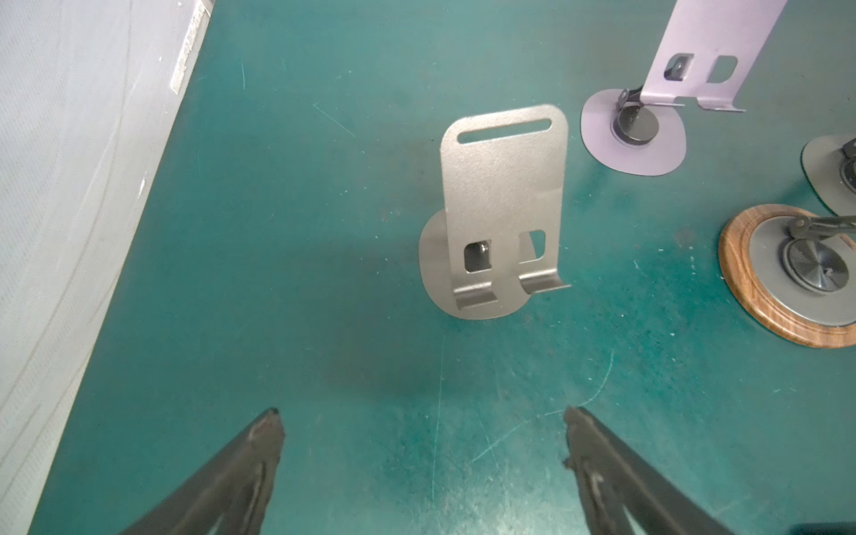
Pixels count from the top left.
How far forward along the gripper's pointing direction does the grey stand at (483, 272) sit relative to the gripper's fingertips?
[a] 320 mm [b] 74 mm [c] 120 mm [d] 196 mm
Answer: b
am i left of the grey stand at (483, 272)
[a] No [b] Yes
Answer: b
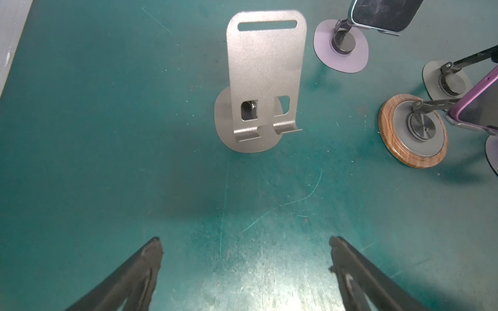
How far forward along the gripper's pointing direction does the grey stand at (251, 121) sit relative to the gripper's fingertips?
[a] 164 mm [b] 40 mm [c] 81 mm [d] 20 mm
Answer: c
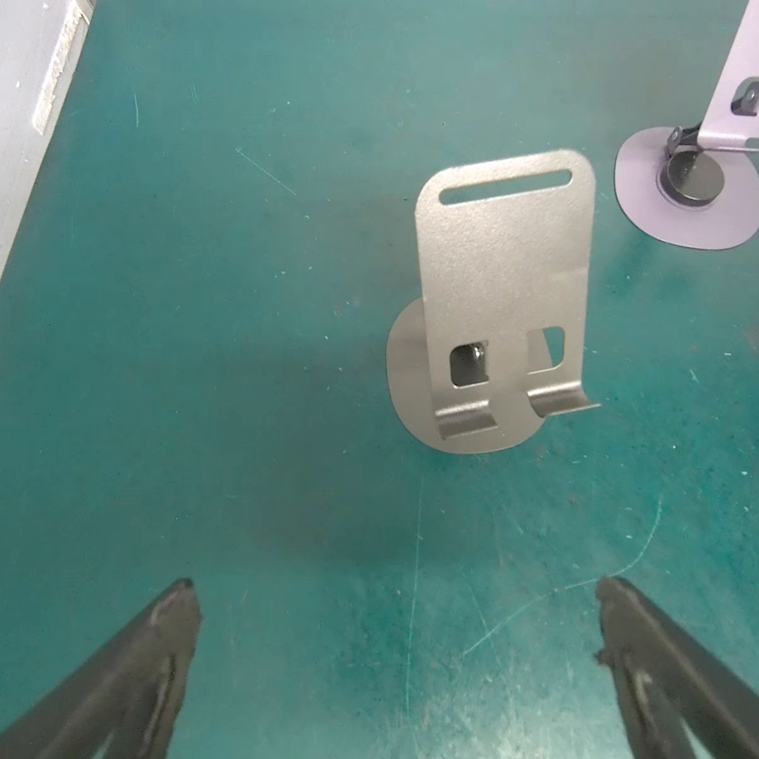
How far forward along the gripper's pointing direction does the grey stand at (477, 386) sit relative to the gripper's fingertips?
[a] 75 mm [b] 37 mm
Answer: a
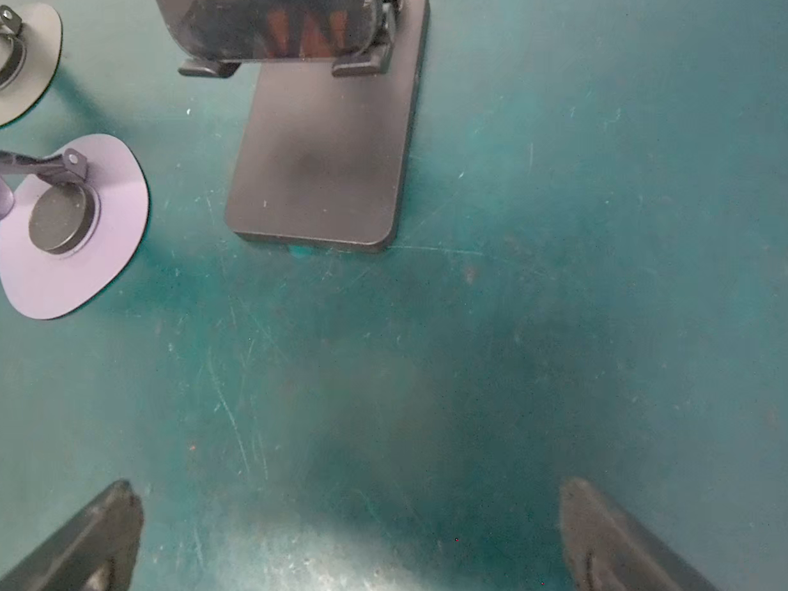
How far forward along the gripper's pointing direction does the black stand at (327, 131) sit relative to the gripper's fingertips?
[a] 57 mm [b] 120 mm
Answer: b
